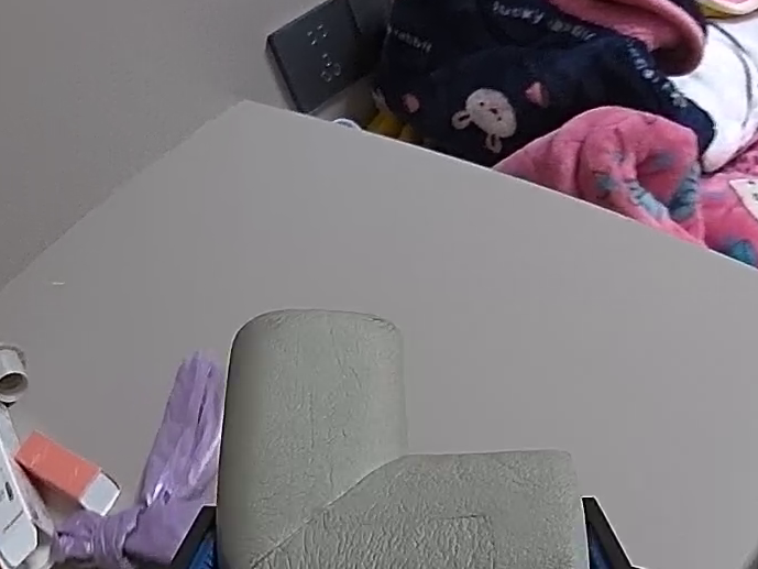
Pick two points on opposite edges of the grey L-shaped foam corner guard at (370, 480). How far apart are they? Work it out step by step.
Real size ≈ 5.7 cm
Endpoints: (219, 480), (577, 480)
Size in pixels = 577 - 219 = 358 px
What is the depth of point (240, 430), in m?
0.111
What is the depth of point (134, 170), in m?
0.499
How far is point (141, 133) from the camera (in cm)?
48.9
